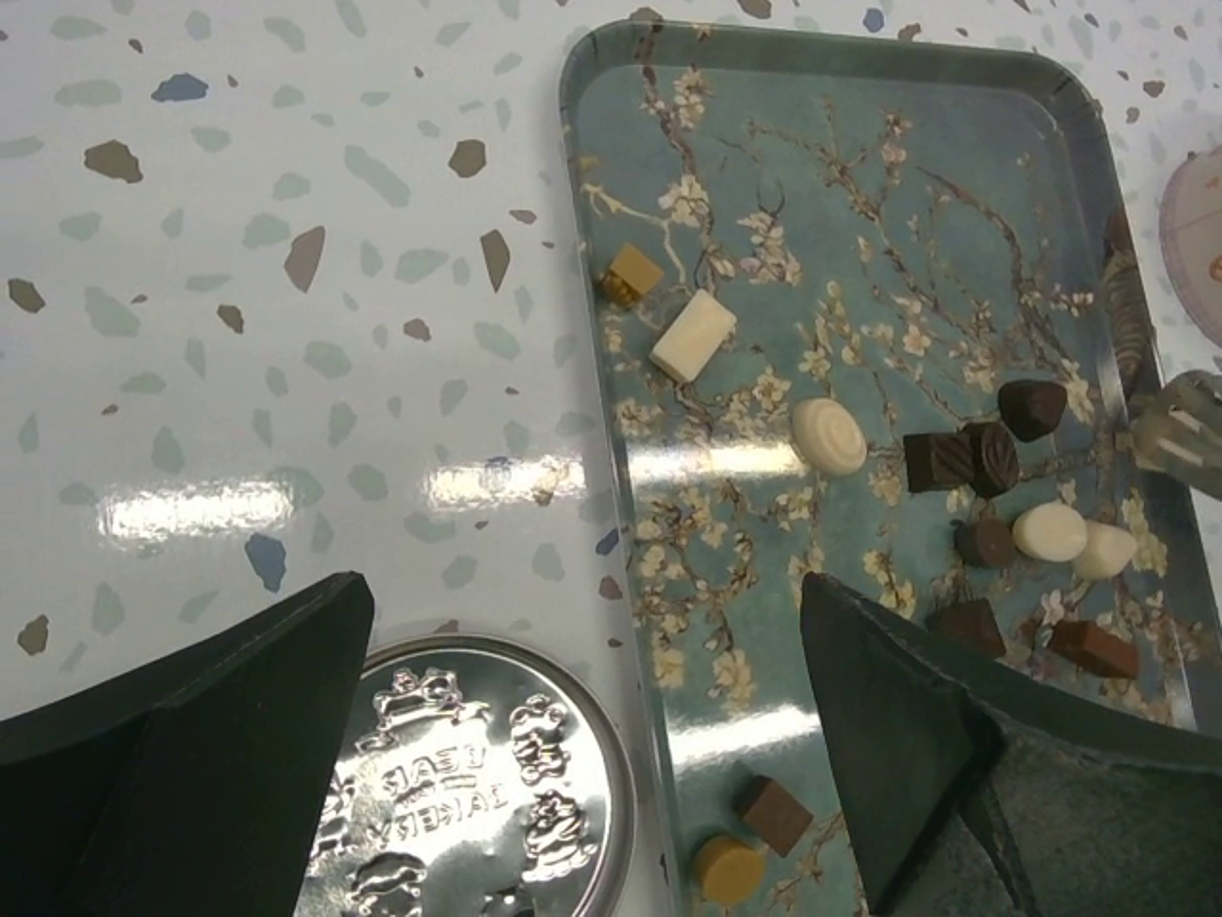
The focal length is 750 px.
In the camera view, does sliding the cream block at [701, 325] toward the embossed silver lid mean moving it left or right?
left

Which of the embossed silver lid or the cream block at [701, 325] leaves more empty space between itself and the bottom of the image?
the cream block

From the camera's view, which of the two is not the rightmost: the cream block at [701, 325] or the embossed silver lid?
the embossed silver lid

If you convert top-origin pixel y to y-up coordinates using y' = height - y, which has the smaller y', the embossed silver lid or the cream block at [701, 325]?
the embossed silver lid

